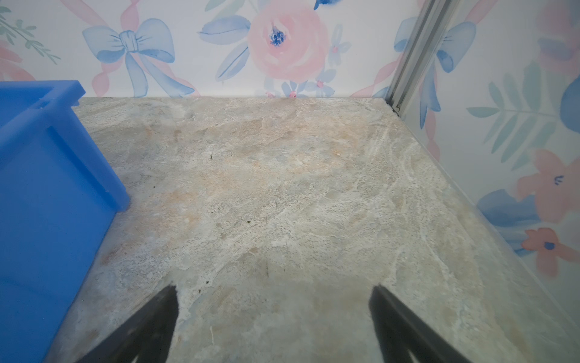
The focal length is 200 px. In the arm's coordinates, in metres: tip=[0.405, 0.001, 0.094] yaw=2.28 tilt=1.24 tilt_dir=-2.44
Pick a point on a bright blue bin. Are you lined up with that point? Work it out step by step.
Bright blue bin: at (63, 194)
Where the gripper would land if it went straight down: (270, 334)
Offset right in the picture ≈ -0.159 m
Offset up in the picture ≈ 0.072 m
Picture right, in the arm's axes = (cos(yaw), sin(yaw)) = (cos(2.28), sin(2.28)) = (-0.651, 0.759)
Picture up, in the arm's axes = (-sin(yaw), cos(yaw)) = (-0.759, -0.651)
Move = offset right * picture right + offset up * picture up = -0.159 * (-0.651, 0.759) + 0.072 * (-0.759, -0.651) = (0.049, -0.168) m
Goal = tip + move = (0.405, 0.001) + (0.049, -0.168) = (0.454, -0.167) m
Length of the move = sqrt(0.049^2 + (-0.168)^2) = 0.175 m
Lined up (within 0.02 m)? 0.175 >= 0.02, so no
